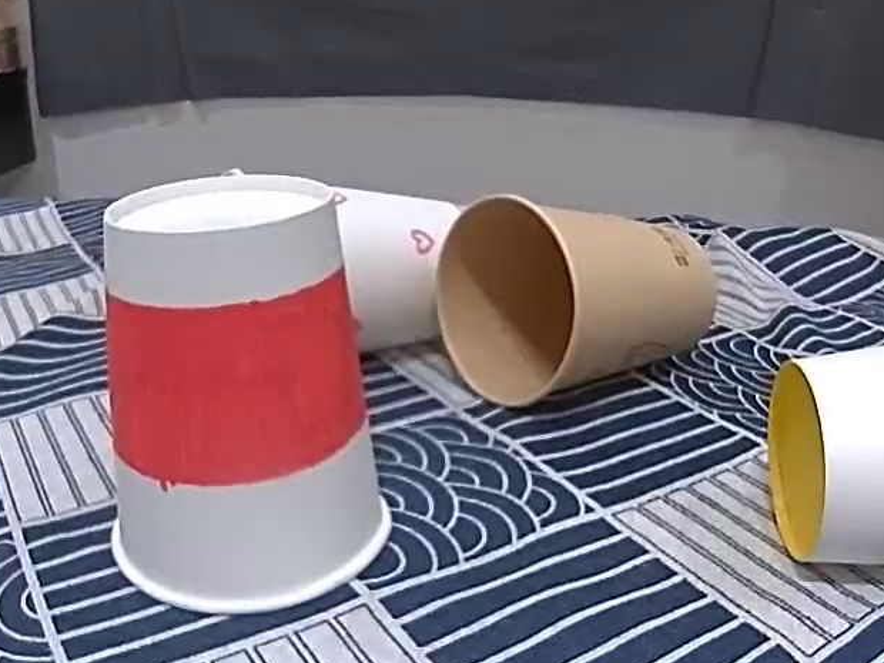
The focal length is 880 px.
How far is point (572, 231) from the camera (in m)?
0.263
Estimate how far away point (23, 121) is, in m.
1.054
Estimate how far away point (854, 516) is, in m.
0.194
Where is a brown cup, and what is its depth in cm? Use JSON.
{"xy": [632, 305], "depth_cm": 27.7}
